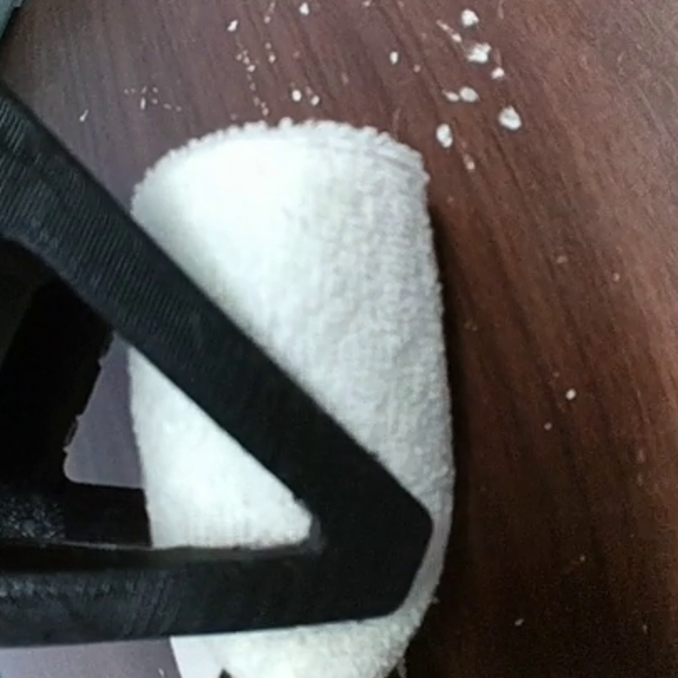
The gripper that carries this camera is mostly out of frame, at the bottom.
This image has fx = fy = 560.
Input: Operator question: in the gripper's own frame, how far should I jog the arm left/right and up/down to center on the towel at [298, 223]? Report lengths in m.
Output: 0.002m left and 0.075m up.
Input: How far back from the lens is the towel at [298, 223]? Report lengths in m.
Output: ~0.072m.
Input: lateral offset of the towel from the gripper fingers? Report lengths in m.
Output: 0.002m left.
